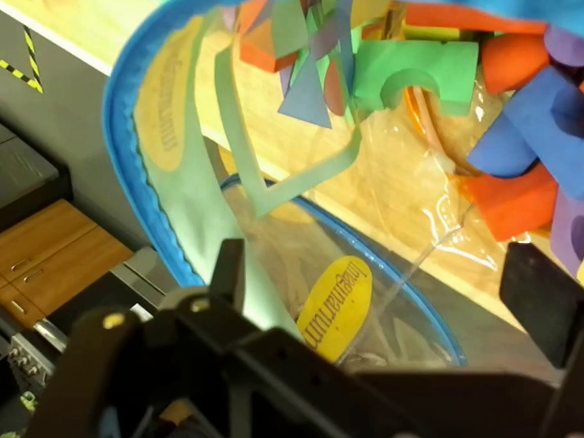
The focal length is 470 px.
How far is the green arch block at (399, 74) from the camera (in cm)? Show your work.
Actual size: about 7.4 cm
Endpoints: (354, 72), (473, 79)
Size in pixels = sqrt((473 - 354)^2 + (79 - 72)^2) = 119 px
Distance from the camera = focal length * actual size / size in pixels = 470 * 7.4 / 119 = 29.2 cm
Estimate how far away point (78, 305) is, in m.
2.25
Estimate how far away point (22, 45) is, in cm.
232.6
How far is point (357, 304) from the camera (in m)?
0.41
